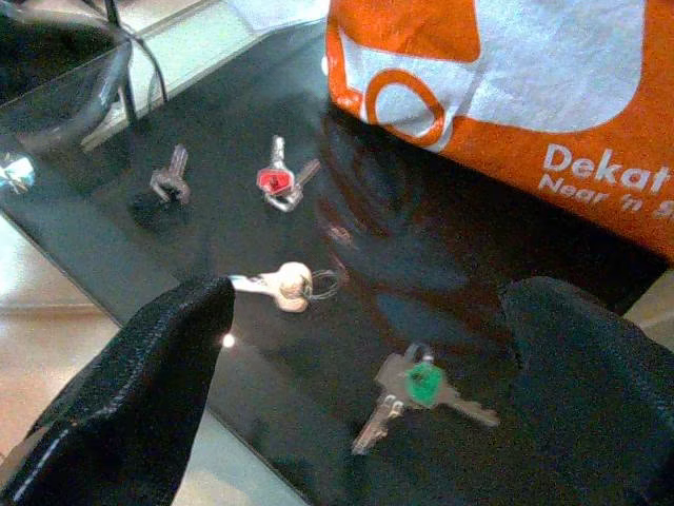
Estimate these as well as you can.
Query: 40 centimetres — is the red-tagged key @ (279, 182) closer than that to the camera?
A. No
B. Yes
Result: B
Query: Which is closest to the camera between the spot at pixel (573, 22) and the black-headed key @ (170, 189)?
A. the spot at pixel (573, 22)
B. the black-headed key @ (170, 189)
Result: A
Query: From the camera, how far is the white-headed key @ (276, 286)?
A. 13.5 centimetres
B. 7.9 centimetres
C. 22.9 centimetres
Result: C
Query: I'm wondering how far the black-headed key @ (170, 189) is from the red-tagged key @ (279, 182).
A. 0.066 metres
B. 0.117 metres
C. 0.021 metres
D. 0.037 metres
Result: A
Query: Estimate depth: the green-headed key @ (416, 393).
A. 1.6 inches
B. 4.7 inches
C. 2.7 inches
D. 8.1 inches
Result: D
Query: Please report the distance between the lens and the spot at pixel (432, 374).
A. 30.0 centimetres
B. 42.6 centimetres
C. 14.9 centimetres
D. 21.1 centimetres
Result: D
